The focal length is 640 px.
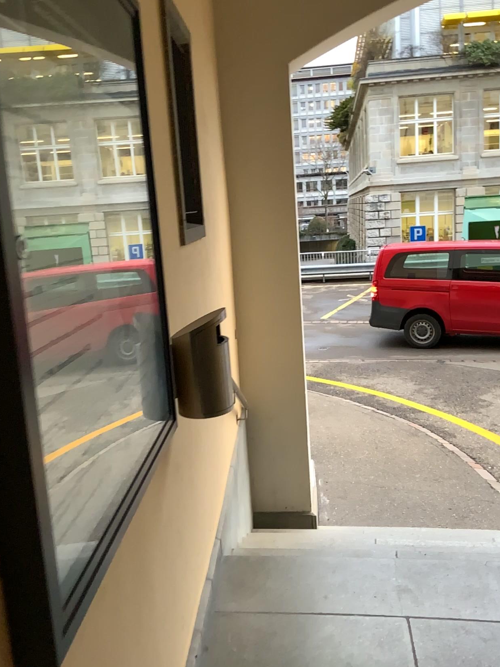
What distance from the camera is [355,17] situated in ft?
13.1

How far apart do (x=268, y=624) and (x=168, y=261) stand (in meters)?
1.33

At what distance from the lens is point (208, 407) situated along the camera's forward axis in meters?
2.06

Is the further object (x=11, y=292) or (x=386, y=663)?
(x=386, y=663)

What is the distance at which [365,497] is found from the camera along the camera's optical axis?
4.72 metres

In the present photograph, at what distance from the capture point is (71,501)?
101 cm

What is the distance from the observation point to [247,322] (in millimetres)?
4443

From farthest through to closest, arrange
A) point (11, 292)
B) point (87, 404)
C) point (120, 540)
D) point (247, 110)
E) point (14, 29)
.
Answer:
point (247, 110)
point (120, 540)
point (87, 404)
point (14, 29)
point (11, 292)

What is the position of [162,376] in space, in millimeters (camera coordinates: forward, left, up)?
(1824, 247, -122)

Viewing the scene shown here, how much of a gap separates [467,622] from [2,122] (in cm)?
221

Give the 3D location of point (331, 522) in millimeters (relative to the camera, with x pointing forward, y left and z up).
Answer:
(4431, -561, -1289)

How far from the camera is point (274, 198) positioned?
4296 mm

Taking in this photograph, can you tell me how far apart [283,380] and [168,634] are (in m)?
2.83

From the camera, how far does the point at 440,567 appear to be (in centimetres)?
258

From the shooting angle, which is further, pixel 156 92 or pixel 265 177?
pixel 265 177

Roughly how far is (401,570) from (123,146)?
77.8 inches

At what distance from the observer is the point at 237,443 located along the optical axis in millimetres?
3645

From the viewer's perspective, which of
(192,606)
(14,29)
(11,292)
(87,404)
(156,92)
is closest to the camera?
(11,292)

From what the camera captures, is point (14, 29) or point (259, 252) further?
point (259, 252)

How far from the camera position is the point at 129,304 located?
4.87 ft

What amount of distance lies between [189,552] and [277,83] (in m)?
3.09

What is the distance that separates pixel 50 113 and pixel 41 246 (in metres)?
0.24

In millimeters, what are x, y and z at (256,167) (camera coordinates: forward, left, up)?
(4271, -42, 1112)
